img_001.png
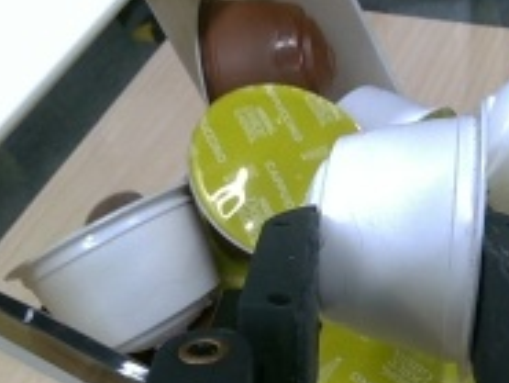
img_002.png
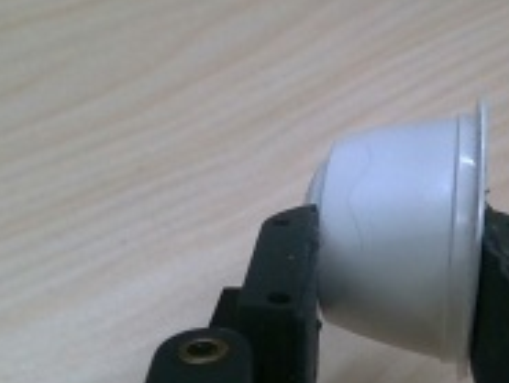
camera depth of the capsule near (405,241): 4 inches.
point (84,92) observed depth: 8 inches.
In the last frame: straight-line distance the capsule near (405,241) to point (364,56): 6 inches.
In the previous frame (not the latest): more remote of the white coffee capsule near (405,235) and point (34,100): Point (34,100).
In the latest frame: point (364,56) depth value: 9 inches.
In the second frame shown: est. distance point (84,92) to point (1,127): 1 inch.
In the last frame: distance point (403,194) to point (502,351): 1 inch.
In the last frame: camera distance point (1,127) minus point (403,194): 4 inches.
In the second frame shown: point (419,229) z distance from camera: 4 inches.
